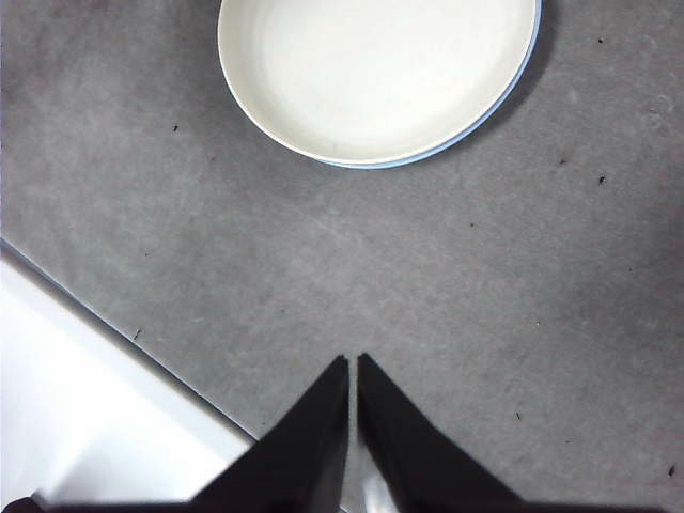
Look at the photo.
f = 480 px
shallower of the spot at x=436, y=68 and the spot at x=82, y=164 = spot at x=436, y=68
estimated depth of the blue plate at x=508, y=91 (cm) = 28.5
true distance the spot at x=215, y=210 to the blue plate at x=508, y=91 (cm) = 21.4
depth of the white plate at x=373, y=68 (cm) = 33.3
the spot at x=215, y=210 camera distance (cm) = 35.5
